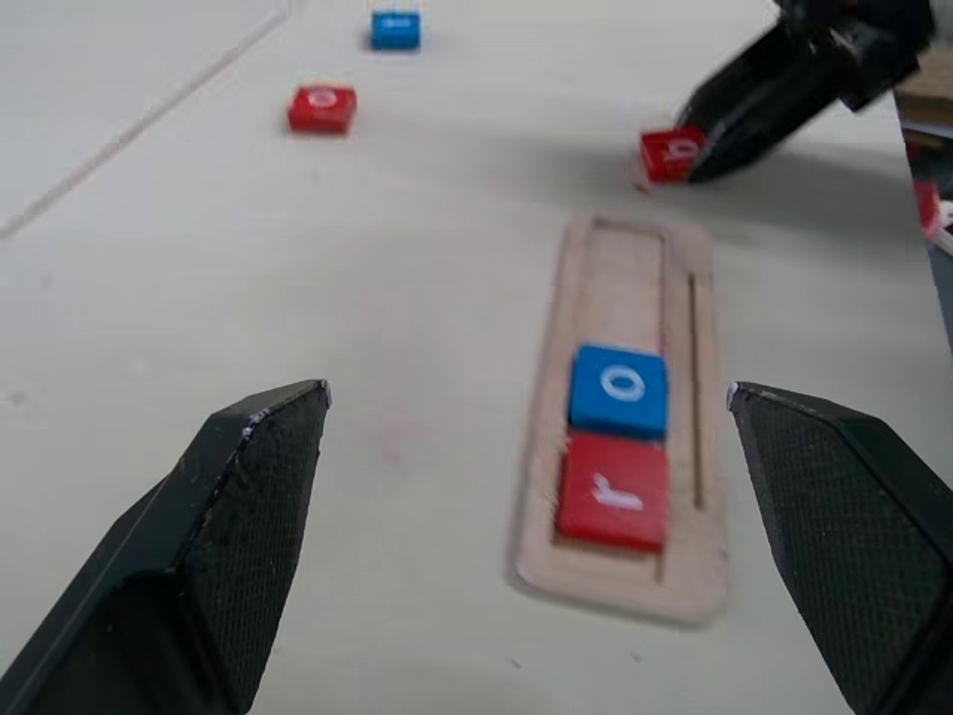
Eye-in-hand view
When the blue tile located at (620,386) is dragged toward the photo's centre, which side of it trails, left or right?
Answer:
Right.
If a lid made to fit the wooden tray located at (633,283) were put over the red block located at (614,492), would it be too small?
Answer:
No.
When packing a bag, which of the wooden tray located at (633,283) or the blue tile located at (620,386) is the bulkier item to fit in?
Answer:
The wooden tray.
